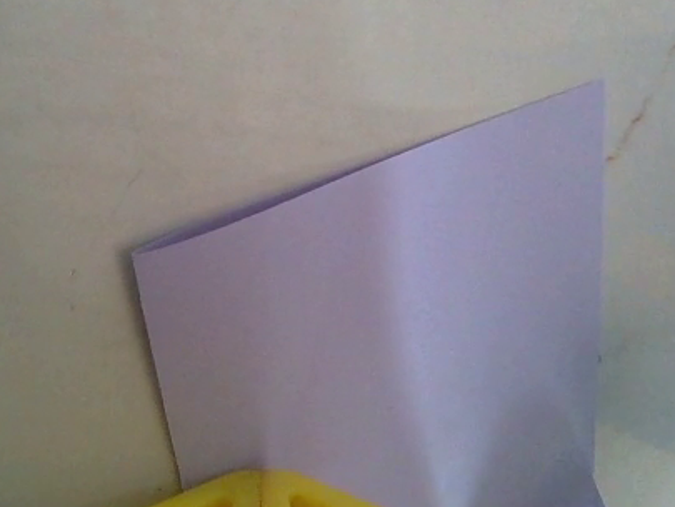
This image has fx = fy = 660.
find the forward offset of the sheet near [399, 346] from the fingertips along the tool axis Roughly 0.8 inches
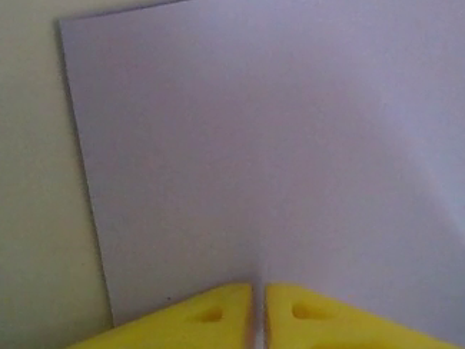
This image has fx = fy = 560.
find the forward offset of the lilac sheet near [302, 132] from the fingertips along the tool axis Roughly 0.4 inches
